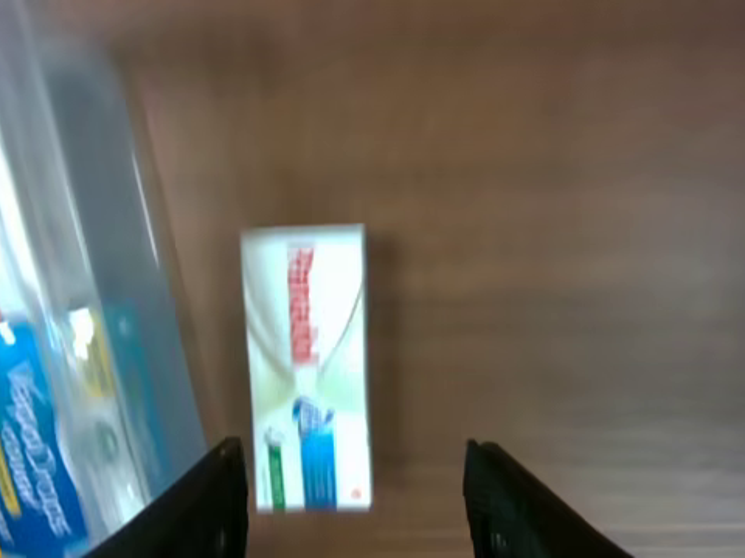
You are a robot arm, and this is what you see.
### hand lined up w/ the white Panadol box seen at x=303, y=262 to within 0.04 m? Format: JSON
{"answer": true}

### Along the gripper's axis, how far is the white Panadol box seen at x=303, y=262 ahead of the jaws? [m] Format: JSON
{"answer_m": 0.114}

